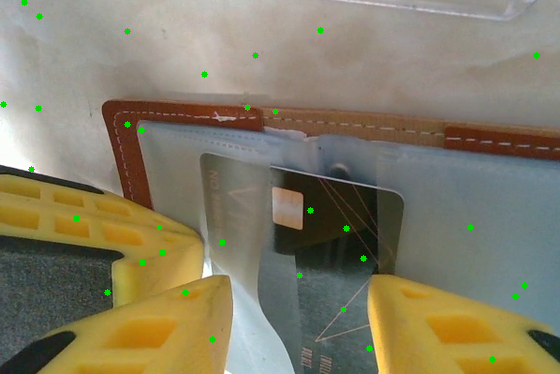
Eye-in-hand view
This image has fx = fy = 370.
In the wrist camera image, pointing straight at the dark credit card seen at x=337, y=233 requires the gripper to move up.
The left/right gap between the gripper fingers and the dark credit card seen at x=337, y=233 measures 0.01 metres to the right.
